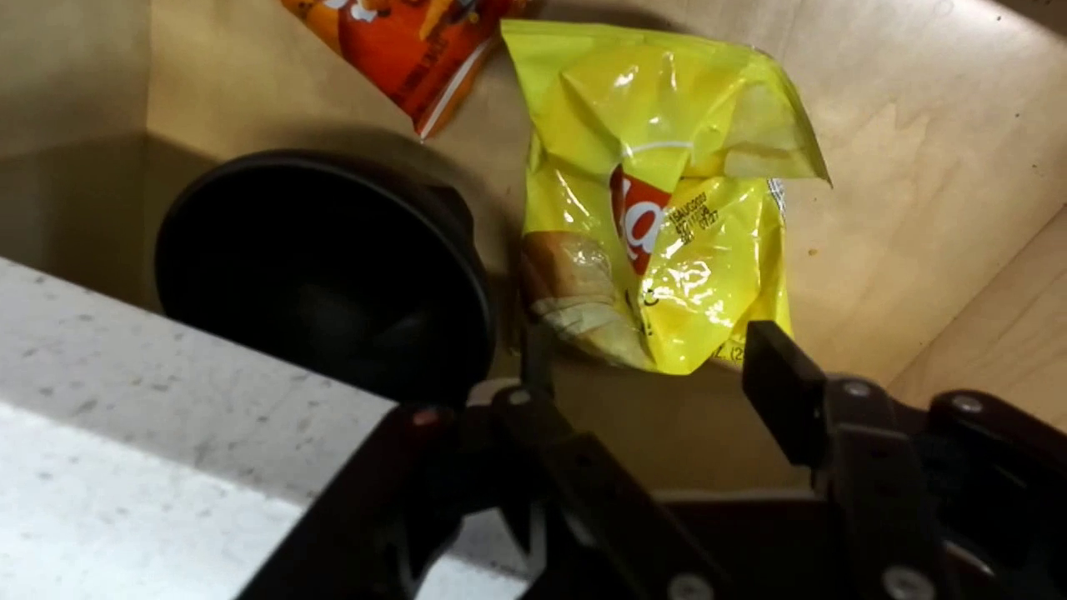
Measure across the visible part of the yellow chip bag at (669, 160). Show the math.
Real span: about 12.6 cm
Edge pixels: (660, 33), (685, 373)
Span in the image = sqrt((685 - 660)^2 + (373 - 33)^2) = 341 px
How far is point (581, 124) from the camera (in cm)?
19.7
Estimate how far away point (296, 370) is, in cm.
13.8
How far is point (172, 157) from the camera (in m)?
0.250
